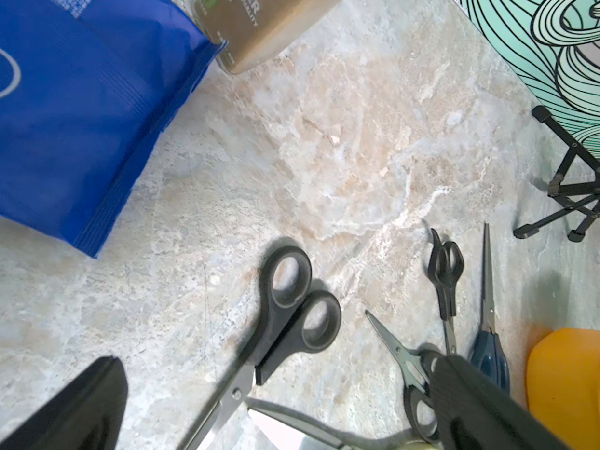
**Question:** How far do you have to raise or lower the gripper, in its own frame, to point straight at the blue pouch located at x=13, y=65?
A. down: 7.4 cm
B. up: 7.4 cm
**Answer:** B

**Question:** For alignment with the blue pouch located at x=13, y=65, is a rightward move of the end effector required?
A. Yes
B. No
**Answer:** B

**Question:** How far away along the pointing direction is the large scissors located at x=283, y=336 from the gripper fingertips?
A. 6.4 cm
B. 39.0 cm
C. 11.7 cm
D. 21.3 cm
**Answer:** A

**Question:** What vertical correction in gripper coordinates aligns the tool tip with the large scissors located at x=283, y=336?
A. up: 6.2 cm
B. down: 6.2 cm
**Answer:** B

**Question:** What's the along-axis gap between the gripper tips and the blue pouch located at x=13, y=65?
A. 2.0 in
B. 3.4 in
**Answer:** A

